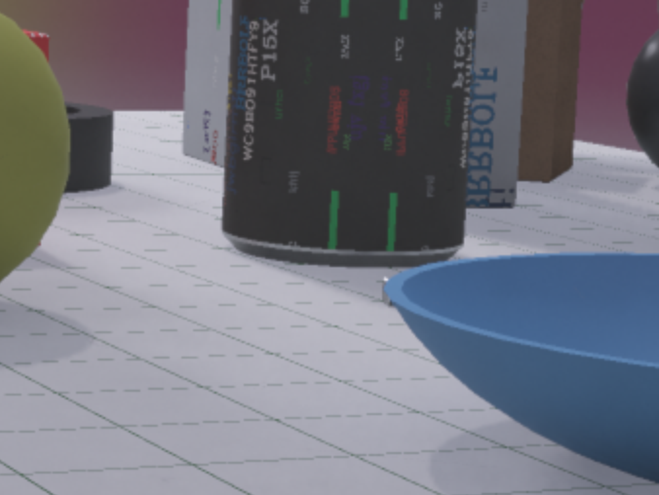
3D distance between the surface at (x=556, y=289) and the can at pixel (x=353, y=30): 16.9cm.
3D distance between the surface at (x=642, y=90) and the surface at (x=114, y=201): 21.8cm.
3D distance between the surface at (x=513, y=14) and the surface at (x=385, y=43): 16.9cm.
